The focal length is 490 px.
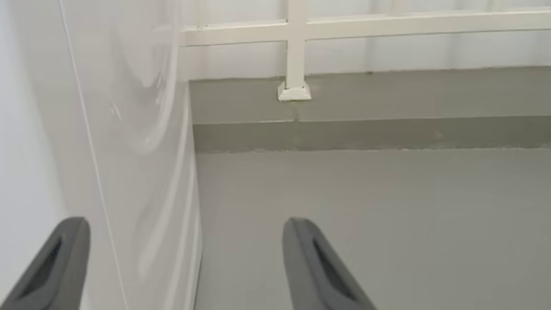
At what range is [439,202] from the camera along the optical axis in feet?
3.26

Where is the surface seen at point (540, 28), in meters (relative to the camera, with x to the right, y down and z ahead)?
(0.562, -0.271, 1.211)

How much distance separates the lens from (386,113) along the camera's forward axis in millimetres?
1157

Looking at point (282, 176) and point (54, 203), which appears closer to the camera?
point (54, 203)

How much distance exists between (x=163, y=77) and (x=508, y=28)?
945 millimetres

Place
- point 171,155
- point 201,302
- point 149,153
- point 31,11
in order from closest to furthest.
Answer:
point 31,11, point 149,153, point 171,155, point 201,302

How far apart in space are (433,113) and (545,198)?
0.899 feet

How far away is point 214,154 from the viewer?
1.14 m

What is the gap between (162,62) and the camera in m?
0.51

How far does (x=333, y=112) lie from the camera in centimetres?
116.2

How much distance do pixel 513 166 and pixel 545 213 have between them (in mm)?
160

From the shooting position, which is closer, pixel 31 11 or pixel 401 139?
pixel 31 11

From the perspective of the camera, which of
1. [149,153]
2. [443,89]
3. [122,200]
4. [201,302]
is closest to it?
[122,200]

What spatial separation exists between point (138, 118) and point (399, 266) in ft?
1.89

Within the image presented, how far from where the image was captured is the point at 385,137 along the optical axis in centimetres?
114.7

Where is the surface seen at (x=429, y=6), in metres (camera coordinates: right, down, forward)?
(0.341, -0.336, 1.237)

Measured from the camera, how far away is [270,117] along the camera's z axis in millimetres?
1139

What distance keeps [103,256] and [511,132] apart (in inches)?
41.48

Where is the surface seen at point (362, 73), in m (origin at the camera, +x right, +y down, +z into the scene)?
(0.214, -0.208, 1.358)

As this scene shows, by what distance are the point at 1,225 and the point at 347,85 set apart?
1128 mm

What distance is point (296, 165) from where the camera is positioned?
1092mm

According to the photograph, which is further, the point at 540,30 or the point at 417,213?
the point at 540,30

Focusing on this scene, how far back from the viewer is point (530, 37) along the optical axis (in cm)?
132.1
